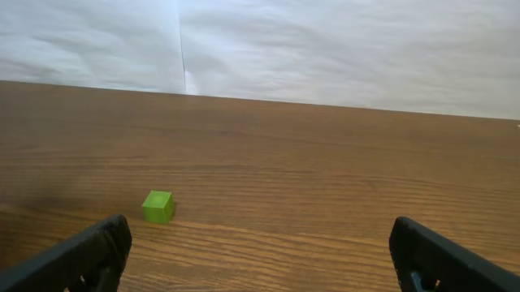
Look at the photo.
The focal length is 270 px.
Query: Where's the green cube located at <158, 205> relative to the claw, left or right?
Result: Left!
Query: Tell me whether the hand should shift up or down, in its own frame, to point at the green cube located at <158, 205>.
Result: Down.
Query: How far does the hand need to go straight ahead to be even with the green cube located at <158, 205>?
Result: Approx. 16.0 centimeters.
